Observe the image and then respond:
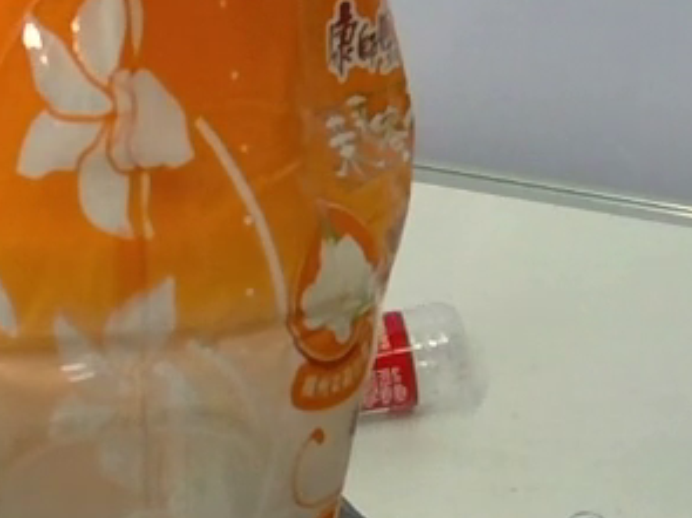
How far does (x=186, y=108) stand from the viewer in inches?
2.56

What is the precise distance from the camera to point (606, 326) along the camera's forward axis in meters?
0.72

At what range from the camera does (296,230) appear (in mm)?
71

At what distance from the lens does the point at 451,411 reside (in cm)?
67.4

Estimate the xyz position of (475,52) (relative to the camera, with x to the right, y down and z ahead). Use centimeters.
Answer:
(10.0, -16.6, 87.0)

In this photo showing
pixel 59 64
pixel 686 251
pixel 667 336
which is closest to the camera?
pixel 59 64

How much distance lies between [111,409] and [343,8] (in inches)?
1.37

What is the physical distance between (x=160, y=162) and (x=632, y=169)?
84.8 centimetres

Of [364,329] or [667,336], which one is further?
[667,336]

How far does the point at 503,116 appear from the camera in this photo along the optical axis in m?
0.90

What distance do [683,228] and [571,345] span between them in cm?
15.1

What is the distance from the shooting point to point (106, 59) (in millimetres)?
62

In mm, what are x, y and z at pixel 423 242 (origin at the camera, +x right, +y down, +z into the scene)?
(56, -12, 814)

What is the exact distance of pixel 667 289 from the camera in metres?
0.75

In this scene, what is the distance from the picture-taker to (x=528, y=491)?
62.0 centimetres

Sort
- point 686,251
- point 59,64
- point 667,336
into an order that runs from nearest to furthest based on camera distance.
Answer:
point 59,64 < point 667,336 < point 686,251

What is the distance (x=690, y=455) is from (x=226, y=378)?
0.61 metres

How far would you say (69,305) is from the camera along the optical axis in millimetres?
65

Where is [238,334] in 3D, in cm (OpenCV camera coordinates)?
(-0.8, 0.5, 6.9)

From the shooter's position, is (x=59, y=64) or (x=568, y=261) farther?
(x=568, y=261)

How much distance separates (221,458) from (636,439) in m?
0.61

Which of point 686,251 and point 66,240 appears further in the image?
point 686,251
